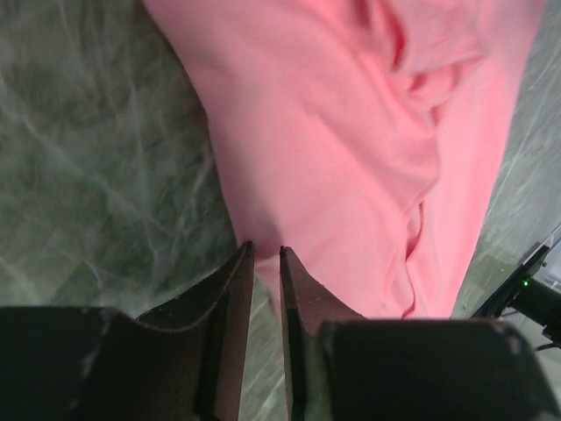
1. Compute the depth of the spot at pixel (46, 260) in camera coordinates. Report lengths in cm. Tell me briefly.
I'd say 10.3 cm.
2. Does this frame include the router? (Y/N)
N
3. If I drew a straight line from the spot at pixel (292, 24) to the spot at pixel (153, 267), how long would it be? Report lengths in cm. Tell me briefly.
Estimated: 9.8 cm.
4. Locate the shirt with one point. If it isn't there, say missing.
(351, 132)
